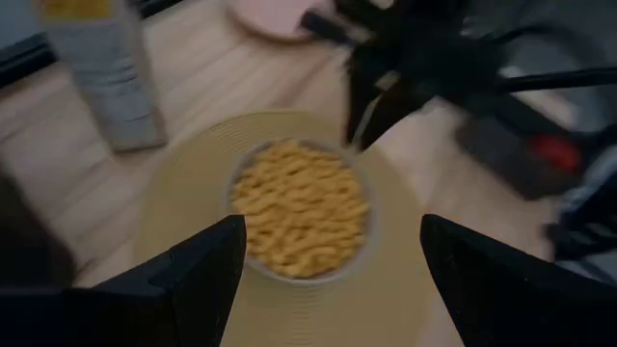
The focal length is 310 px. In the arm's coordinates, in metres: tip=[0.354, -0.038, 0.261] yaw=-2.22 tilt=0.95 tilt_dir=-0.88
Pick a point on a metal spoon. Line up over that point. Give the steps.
Metal spoon: pixel (362, 118)
Where the gripper would land: (244, 325)
Error right in the image ≈ 0.066 m
Error up in the image ≈ 0.150 m
Image right, in the arm's axes = (cos(yaw), sin(yaw)) = (cos(-2.22), sin(-2.22)) = (-0.605, -0.797)
Image up, in the arm's axes = (-sin(yaw), cos(yaw)) = (0.797, -0.605)
Move = error right × image right + error up × image up = 0.066 × (-0.605, -0.797) + 0.150 × (0.797, -0.605) = (0.080, -0.143) m
Goal = tip + move = (0.354, -0.038) + (0.080, -0.143) = (0.434, -0.181) m
Distance to move = √(0.080² + (-0.143)²) = 0.164 m
Lined up to begin with (within 0.02 m)? 0.164 ≥ 0.02, so no
